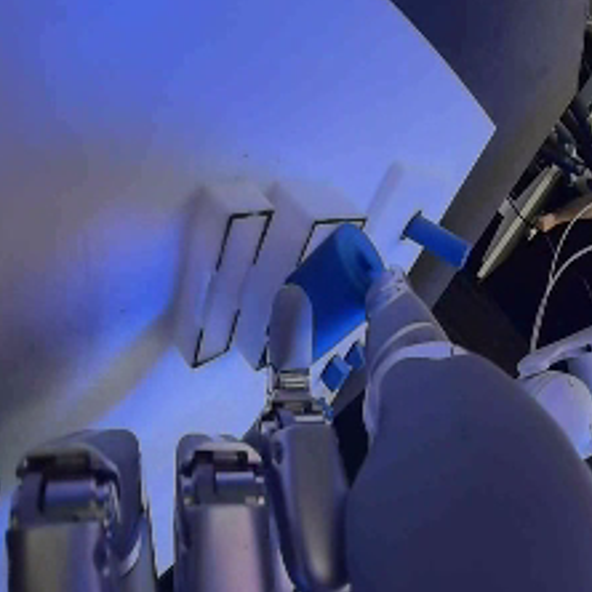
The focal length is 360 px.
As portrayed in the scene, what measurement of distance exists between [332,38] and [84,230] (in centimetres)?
8.5

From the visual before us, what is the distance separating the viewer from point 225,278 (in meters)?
0.120

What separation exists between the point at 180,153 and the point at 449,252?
0.607 feet

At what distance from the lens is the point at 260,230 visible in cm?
11.9

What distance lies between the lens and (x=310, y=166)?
0.141m

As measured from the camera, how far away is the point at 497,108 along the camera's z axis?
10.60 inches

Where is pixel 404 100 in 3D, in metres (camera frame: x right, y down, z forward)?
(0.048, -0.076, 0.159)

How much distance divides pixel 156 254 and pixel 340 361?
21.2cm

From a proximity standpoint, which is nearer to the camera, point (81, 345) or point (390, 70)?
point (81, 345)

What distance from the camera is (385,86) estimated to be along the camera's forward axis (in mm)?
143

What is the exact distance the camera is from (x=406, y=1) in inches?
4.74

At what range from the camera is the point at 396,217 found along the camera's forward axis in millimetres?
217

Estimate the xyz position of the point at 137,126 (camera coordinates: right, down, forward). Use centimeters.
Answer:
(-3.8, -3.3, 8.2)

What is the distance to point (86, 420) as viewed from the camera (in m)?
0.118

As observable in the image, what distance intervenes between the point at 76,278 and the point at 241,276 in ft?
0.178

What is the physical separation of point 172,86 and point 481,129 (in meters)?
0.257

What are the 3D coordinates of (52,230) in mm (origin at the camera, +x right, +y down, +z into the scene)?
(-58, -15, 77)

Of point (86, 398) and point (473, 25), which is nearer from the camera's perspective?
point (86, 398)

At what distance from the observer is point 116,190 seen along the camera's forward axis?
0.086 metres

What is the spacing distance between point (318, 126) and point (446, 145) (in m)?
0.135

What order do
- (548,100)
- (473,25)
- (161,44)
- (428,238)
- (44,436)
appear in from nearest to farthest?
1. (161,44)
2. (44,436)
3. (473,25)
4. (428,238)
5. (548,100)

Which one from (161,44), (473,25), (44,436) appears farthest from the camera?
(473,25)

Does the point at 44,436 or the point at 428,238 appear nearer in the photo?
the point at 44,436
